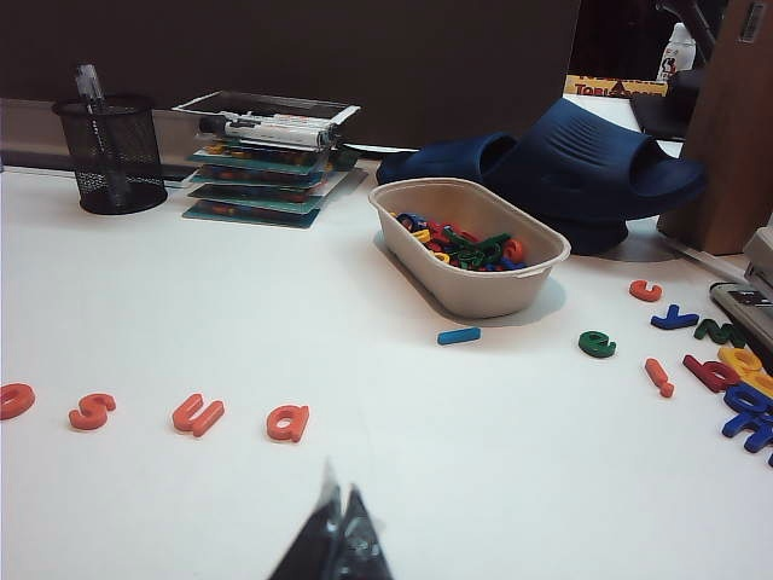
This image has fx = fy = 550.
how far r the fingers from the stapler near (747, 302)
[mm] 431 millimetres
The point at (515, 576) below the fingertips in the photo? yes
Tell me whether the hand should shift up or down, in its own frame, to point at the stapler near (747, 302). down
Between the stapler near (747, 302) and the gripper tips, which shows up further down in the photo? the gripper tips
